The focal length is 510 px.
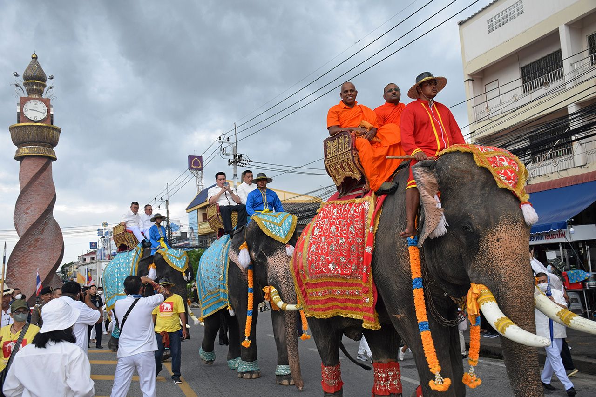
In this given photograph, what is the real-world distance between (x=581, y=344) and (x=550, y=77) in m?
10.0

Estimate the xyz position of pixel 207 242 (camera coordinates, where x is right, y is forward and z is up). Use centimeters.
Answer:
(-724, 4103, -350)

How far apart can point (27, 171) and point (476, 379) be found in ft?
78.2

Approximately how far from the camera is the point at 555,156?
54.6 feet

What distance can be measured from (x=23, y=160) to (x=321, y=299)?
22361mm

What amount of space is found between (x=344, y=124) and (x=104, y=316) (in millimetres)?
15512

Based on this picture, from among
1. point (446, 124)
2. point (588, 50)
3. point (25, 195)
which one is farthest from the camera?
point (25, 195)

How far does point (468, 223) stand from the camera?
3139mm

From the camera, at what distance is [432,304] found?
3.67 m

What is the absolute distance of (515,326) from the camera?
8.97 ft

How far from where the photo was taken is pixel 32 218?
74.0ft

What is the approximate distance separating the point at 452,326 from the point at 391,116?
246 cm

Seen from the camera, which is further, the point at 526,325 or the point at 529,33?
the point at 529,33

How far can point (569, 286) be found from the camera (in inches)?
491

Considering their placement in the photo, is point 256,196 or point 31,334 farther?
point 256,196

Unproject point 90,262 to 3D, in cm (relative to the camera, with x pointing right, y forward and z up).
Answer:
(-1564, 3862, -484)

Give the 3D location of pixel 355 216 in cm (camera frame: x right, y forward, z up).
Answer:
(51, 458, -16)

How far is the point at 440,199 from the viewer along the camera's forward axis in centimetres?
340

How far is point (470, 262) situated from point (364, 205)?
59.9 inches

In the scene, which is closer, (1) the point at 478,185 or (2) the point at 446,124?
(1) the point at 478,185

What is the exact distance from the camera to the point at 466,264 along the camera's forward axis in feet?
10.4

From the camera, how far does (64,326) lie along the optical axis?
380 centimetres

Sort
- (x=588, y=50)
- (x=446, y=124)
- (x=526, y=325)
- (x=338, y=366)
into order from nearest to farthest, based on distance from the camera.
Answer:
1. (x=526, y=325)
2. (x=446, y=124)
3. (x=338, y=366)
4. (x=588, y=50)
